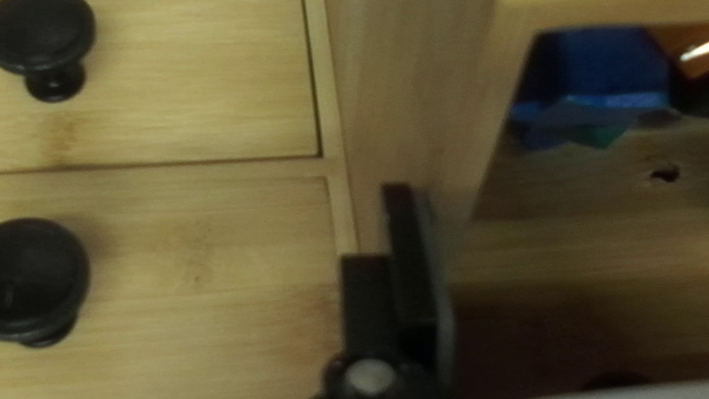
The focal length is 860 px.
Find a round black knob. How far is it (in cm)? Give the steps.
Pixel: (22, 265)
Edge pixels: (6, 340), (33, 218)
Size in pixels = √((33 − 6)² + (340 − 218)²) = 125 px
Real size ≈ 3.0 cm
Depth = focal length × real size / size in pixels = 860 × 3.0 / 125 = 20.6 cm
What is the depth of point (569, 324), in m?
0.27
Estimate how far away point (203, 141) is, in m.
0.25
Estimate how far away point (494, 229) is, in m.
0.29
